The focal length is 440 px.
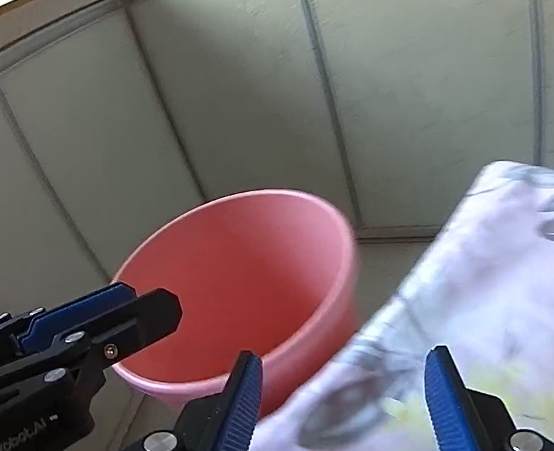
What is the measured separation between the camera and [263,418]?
0.288 m

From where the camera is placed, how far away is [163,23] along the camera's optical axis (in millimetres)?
824

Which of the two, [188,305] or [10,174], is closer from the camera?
[188,305]

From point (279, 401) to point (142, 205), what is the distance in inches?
27.20

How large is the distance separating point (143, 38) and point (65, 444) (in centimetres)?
91.8

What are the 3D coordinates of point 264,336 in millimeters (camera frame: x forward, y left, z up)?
(500, 16, -128)

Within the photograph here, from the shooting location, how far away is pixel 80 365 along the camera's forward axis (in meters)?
0.123

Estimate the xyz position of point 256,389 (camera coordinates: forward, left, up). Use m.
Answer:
(0.112, 0.006, -0.044)

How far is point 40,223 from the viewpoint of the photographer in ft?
2.143

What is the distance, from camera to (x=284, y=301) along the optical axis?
0.481 metres

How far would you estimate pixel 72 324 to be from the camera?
0.176 meters

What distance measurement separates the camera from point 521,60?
25.24 inches

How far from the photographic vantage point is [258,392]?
0.113 m

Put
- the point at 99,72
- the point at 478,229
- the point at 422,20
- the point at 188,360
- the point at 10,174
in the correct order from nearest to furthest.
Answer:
the point at 478,229, the point at 188,360, the point at 10,174, the point at 422,20, the point at 99,72

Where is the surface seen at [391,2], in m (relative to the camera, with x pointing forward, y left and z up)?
(0.665, -0.184, 0.386)

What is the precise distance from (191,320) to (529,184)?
13.77 inches

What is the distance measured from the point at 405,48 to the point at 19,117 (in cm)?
66.6

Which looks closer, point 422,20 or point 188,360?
point 188,360

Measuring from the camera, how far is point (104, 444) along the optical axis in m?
0.738

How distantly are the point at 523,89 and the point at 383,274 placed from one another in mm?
508

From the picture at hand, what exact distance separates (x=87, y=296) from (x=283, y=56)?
70.8cm

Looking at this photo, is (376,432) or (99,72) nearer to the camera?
(376,432)

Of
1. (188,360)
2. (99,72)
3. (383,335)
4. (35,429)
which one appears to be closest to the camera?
(35,429)
